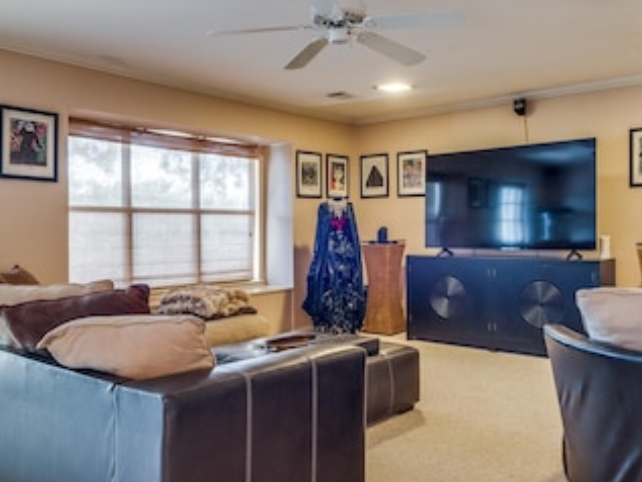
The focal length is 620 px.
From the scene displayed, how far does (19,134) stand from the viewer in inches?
166

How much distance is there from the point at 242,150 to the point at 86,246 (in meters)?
1.90

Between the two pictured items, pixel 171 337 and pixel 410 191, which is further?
pixel 410 191

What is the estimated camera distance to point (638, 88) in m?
5.10

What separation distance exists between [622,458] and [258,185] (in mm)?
4897

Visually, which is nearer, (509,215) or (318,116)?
(509,215)

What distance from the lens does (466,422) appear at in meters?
3.38

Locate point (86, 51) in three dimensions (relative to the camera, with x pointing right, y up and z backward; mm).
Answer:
(-1603, 1292, -4329)

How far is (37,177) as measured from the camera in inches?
171

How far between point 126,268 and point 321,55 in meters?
2.36

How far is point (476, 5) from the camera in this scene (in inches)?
136

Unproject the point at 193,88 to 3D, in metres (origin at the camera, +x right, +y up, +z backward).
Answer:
(-1.07, 1.29, -5.32)

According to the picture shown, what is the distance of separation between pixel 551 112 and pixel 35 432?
16.4ft

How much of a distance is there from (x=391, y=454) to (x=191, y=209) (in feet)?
11.4

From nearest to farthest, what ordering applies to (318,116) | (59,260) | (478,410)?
(478,410)
(59,260)
(318,116)

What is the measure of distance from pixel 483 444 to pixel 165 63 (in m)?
3.41

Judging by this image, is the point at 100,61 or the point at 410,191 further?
the point at 410,191

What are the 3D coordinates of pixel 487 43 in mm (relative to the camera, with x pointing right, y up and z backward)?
(1109, 1311, -4139)

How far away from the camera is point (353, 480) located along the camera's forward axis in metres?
2.20

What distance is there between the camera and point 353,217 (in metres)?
6.13

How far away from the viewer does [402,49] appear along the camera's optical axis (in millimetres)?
3171

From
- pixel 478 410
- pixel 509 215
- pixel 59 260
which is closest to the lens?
pixel 478 410

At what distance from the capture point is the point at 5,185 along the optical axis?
417 cm
